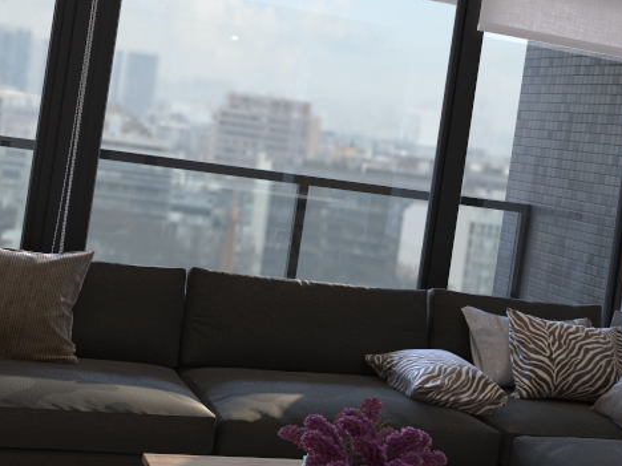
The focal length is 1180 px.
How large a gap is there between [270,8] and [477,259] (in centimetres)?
145

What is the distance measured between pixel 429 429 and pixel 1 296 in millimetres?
1450

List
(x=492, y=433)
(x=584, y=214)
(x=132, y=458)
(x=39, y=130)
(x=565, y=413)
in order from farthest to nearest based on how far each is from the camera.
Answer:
(x=584, y=214) > (x=39, y=130) > (x=565, y=413) > (x=492, y=433) > (x=132, y=458)

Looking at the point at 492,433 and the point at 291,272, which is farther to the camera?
the point at 291,272

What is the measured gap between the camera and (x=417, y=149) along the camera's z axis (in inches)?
202

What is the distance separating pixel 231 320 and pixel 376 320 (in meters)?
0.57

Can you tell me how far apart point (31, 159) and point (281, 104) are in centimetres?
102

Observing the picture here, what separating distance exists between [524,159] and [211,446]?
89.7 inches

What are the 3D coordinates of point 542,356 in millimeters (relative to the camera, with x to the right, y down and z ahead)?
(859, 457, 4354)

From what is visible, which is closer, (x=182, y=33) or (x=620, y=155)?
(x=182, y=33)

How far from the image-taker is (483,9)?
5.04m

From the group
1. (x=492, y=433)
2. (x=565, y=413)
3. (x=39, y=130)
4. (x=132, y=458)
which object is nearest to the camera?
(x=132, y=458)

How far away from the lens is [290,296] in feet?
14.6

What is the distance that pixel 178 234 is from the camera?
16.0 feet

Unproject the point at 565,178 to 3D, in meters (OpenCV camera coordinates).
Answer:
(1.17, -0.25, 5.35)

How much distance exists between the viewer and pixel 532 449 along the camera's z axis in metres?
3.80

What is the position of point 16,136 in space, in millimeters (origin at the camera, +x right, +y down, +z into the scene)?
(-1133, -379, 4642)

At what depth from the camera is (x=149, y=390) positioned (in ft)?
12.3

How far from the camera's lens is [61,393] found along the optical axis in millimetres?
3583

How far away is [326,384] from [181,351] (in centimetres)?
55

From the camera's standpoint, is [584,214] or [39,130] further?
[584,214]

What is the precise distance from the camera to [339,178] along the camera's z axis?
504cm

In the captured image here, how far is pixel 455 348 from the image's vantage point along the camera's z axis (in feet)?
15.1
